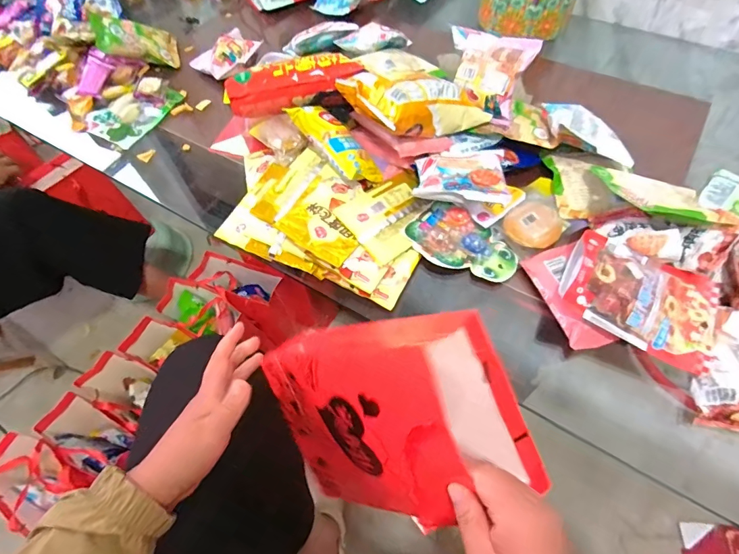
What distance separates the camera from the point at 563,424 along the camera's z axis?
93.4 centimetres

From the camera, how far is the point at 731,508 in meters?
0.779

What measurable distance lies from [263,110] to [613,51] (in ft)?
2.433

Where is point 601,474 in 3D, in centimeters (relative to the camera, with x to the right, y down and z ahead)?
(48.2, 41.0, 86.1)

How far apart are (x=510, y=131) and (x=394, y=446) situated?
0.490m

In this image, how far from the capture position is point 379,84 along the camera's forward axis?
0.545 metres

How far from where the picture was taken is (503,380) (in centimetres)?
37.4

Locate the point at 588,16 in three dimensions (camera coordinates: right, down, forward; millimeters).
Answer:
(442, -526, 838)

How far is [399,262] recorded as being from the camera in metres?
0.550

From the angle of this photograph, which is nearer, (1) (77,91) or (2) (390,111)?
(2) (390,111)

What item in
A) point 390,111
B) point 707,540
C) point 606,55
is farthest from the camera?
point 606,55

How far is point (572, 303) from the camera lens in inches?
18.46

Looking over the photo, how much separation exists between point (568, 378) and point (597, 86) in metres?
0.659

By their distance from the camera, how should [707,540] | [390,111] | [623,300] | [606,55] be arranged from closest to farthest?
[623,300], [390,111], [707,540], [606,55]

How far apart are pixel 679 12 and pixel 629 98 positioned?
181 millimetres

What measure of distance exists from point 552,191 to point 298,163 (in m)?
0.372

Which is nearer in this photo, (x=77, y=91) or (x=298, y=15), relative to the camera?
(x=77, y=91)

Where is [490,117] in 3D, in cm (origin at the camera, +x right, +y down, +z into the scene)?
(18.0, -23.8, 61.9)

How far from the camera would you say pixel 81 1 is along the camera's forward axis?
3.068 feet

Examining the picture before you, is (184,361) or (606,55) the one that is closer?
(184,361)

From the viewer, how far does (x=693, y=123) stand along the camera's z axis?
86.5 centimetres

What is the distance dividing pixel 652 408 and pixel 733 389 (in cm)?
50.0

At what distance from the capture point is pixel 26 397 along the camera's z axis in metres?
1.024
